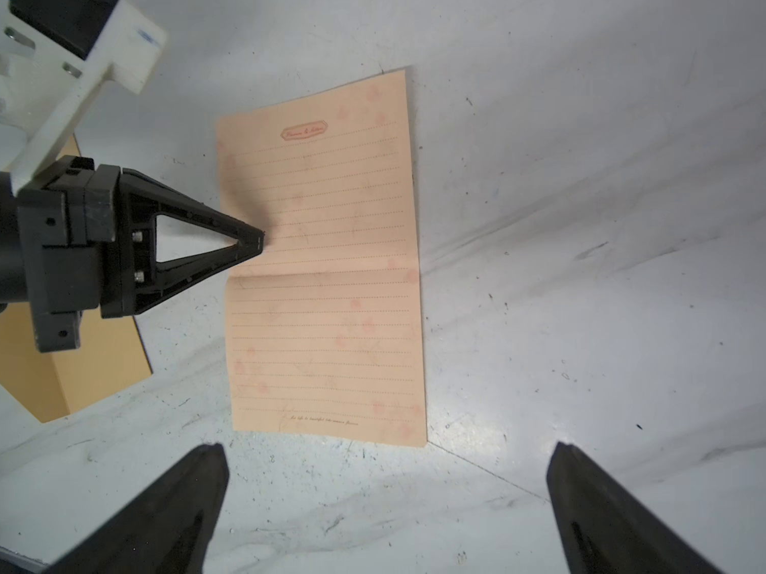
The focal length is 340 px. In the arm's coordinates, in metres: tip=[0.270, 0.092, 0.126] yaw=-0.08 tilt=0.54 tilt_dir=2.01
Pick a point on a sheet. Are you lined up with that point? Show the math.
Sheet: at (315, 157)
Going straight down, the gripper lands at: (444, 362)
Gap right in the picture ≈ -0.086 m
Gap up in the picture ≈ 0.120 m
Picture right, in the arm's axes = (cos(yaw), sin(yaw)) = (cos(-0.08), sin(-0.08)) = (0.997, -0.080)
Picture up, in the arm's axes = (-sin(yaw), cos(yaw)) = (0.080, 0.997)
Move = gap right * picture right + gap up * picture up = -0.086 * (0.997, -0.080) + 0.120 * (0.080, 0.997) = (-0.076, 0.127) m
New position = tip + move = (0.270, 0.092) + (-0.076, 0.127) = (0.194, 0.219) m
Distance to move = sqrt((-0.076)^2 + 0.127^2) = 0.148 m
Lined up (within 0.02 m)? 0.148 >= 0.02, so no
